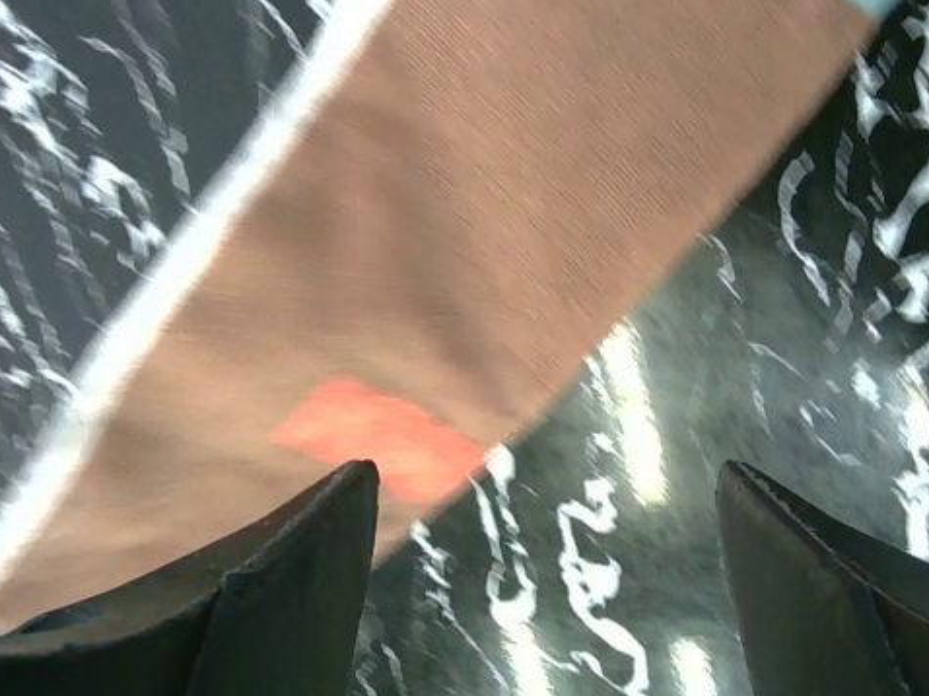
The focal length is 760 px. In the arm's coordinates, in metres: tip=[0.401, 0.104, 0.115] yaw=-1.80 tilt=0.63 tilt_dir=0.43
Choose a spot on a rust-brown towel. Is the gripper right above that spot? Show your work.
Rust-brown towel: pixel (539, 92)
Going straight down, the gripper lands at: (684, 324)
Offset right in the picture ≈ -0.047 m
Offset up in the picture ≈ 0.068 m
Picture right, in the arm's axes = (cos(yaw), sin(yaw)) = (cos(-1.80), sin(-1.80)) = (-0.227, -0.974)
Picture up, in the arm's axes = (-sin(yaw), cos(yaw)) = (0.974, -0.227)
Move = offset right * picture right + offset up * picture up = -0.047 * (-0.227, -0.974) + 0.068 * (0.974, -0.227) = (0.077, 0.030) m
Target = tip + move = (0.401, 0.104) + (0.077, 0.030) = (0.478, 0.134) m
Length of the move = sqrt(0.077^2 + 0.030^2) = 0.083 m
Lined up (within 0.02 m)? 0.083 >= 0.02, so no
